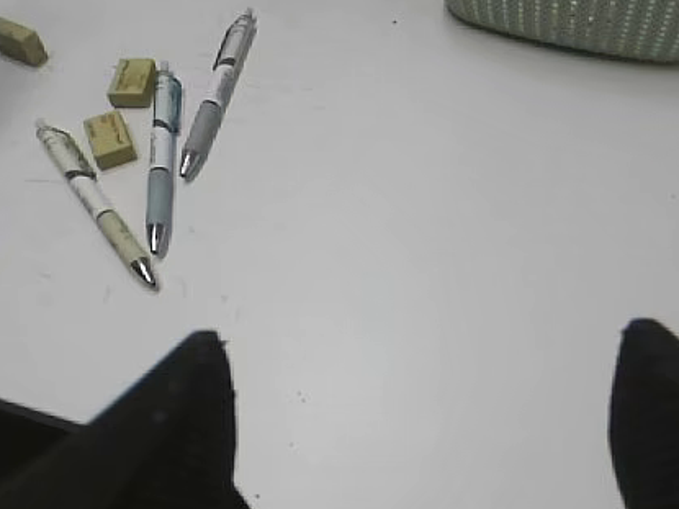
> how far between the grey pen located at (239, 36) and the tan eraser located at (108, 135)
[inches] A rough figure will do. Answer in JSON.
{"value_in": 4}
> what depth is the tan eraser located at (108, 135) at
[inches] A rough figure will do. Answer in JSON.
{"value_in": 18}
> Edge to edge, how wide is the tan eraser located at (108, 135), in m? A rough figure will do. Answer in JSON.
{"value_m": 0.02}
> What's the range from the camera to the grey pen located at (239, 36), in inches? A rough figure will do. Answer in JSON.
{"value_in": 20}
